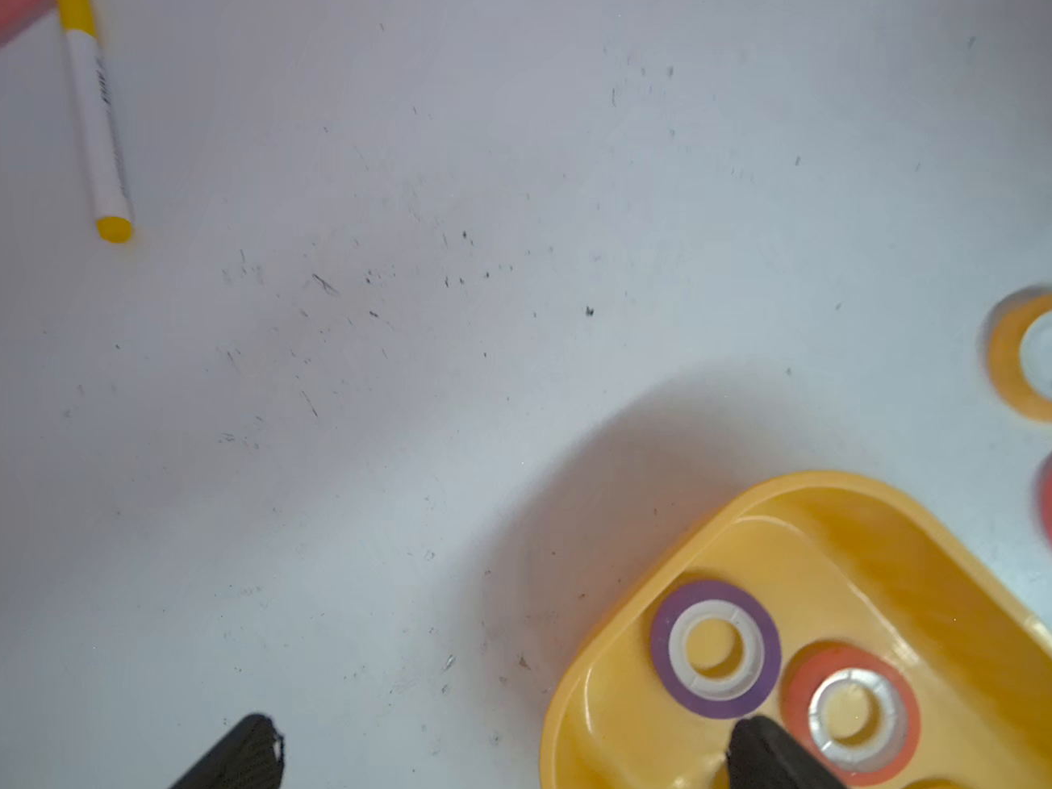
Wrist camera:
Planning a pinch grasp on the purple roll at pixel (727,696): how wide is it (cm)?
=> I'd estimate 5.4 cm.
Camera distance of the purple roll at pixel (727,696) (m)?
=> Roughly 0.235 m from the viewpoint.
